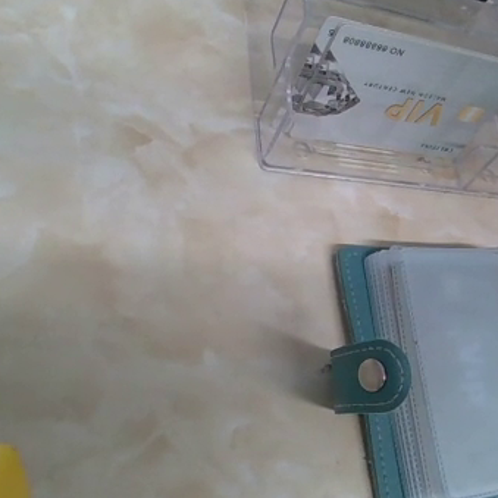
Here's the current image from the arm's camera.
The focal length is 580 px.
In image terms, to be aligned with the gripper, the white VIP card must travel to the left.
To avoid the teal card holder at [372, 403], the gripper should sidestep left.
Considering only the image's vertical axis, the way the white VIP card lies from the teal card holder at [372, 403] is up.
